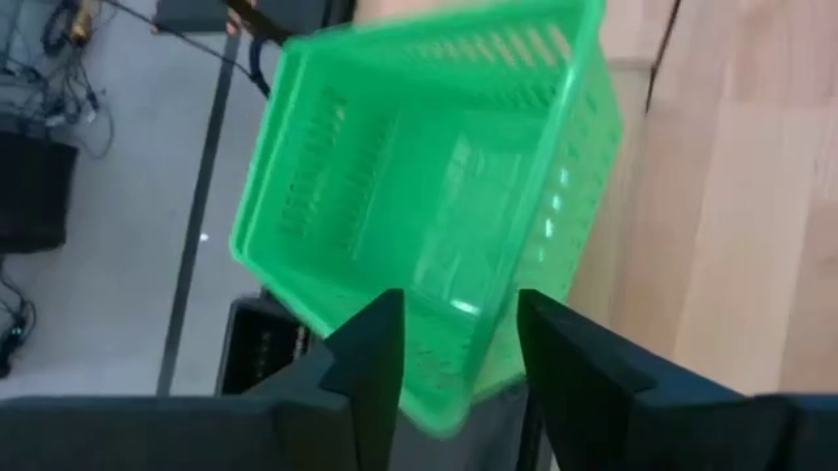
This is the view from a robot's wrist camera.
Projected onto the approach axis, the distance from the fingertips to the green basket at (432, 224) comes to 116 mm.
